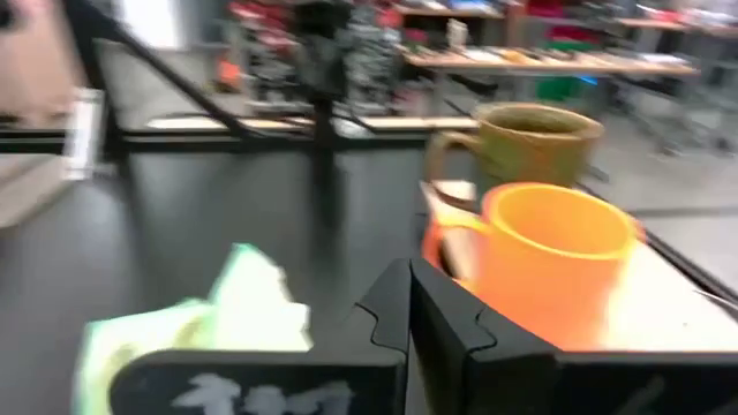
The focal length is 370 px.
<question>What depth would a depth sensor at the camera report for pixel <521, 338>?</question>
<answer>6.1 centimetres</answer>
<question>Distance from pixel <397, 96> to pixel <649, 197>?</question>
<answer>197.3 centimetres</answer>
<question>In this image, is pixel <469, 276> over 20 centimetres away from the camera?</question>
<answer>yep</answer>
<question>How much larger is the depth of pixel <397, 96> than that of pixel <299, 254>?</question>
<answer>279.8 centimetres</answer>
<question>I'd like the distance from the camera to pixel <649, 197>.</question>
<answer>224.9 centimetres</answer>
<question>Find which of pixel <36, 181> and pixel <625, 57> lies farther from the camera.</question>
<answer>pixel <625, 57></answer>
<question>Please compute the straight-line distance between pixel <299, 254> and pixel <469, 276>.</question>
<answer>18.4 centimetres</answer>
